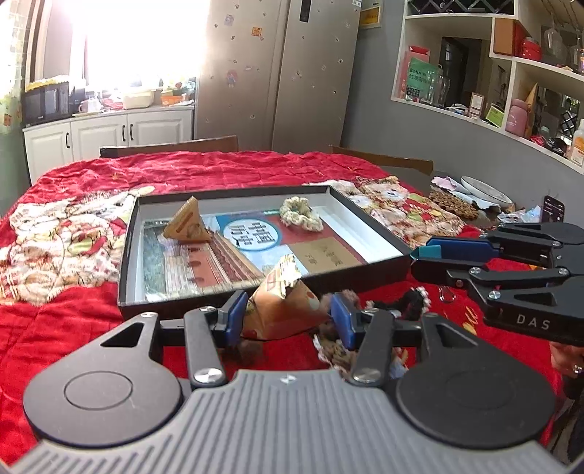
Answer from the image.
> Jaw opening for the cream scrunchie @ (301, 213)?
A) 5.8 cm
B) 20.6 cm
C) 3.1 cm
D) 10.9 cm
A
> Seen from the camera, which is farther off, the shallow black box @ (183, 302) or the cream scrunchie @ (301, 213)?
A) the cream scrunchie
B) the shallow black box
A
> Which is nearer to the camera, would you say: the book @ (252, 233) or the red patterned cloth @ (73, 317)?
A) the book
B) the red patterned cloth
B
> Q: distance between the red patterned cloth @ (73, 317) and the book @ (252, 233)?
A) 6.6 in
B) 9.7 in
B
